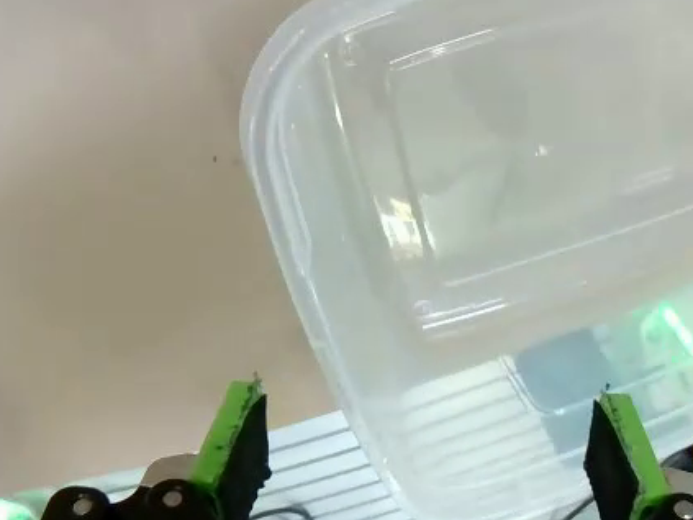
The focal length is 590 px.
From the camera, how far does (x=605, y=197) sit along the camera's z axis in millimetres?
269

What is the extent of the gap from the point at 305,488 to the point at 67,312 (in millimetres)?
376

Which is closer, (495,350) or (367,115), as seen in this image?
(367,115)

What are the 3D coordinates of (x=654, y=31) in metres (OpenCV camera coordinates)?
(0.136, -0.103, 0.227)

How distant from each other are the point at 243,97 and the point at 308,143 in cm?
3.2

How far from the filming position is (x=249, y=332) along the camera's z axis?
283 millimetres

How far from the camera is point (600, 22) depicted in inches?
8.78

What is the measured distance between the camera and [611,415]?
122 mm

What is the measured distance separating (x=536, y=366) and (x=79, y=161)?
0.256 meters

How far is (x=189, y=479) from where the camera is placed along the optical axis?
0.108 meters

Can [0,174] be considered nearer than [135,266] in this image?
Yes

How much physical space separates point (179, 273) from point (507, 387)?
188 mm

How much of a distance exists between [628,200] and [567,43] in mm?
90

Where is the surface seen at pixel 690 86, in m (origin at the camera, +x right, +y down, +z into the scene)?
(0.163, -0.084, 0.242)

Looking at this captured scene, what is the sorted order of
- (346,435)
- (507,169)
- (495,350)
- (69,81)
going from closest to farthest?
(69,81) → (507,169) → (495,350) → (346,435)

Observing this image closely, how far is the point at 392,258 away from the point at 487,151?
64 mm

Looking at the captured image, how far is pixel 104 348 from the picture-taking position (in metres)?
0.277

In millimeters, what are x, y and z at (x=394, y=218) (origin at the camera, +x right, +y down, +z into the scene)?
(21, -18, 261)

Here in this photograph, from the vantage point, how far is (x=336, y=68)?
222 millimetres

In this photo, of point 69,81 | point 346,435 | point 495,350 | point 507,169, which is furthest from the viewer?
point 346,435

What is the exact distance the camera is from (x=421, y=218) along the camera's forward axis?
0.262 meters

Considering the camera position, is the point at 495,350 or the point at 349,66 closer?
the point at 349,66

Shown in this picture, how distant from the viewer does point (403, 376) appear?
1.004 ft
